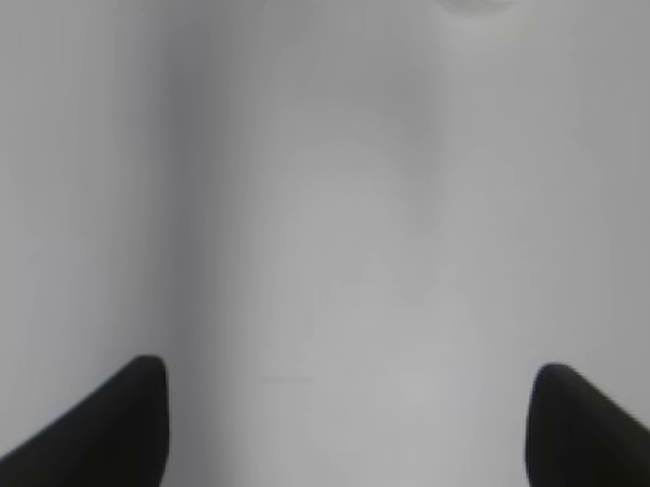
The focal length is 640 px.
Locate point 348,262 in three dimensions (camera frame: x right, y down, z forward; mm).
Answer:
(13, 10, 341)

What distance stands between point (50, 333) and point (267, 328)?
11.8 centimetres

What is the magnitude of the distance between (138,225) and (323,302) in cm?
10.7

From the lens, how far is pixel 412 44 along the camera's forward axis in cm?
32.8

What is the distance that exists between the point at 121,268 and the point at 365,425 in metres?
0.16

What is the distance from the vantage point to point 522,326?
0.34m

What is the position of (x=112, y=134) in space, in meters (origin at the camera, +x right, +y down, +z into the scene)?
(-0.112, -0.058, 0.341)

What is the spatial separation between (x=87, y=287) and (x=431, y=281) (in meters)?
0.18

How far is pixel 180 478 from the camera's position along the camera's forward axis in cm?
35.8

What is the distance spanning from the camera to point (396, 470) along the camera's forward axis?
351 mm

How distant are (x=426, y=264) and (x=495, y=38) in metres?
0.12

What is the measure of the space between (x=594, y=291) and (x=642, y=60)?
0.396 ft

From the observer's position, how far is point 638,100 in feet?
1.06

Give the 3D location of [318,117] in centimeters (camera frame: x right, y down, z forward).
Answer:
(-0.3, -6.6, 33.4)

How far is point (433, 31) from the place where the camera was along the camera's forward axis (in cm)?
32.6

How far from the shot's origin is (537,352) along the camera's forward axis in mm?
340

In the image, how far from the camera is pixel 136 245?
0.35m

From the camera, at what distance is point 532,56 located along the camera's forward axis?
0.33m
